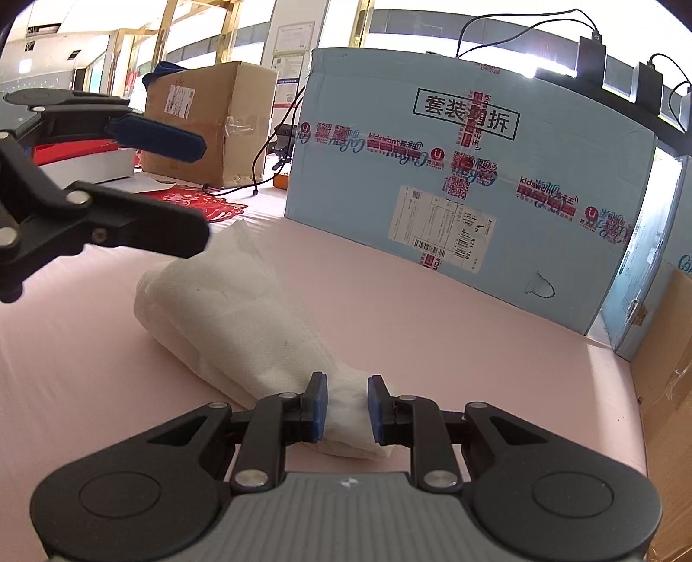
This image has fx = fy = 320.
Checking the point at (x=193, y=182) against the point at (x=354, y=142), the farther from the camera turns out to be the point at (x=193, y=182).
In this image, the depth of the point at (x=209, y=466) is roughly 64 mm.
From the camera's viewpoint, the farther of the point at (x=265, y=180) and the point at (x=84, y=268) is the point at (x=265, y=180).
In camera coordinates, the point at (x=101, y=395) has a depth of 145 mm.
From the viewpoint of this photo, the point at (x=508, y=357) is 262 mm away.
The estimated distance from the point at (x=209, y=466) to the point at (x=193, y=182) is 739 mm.
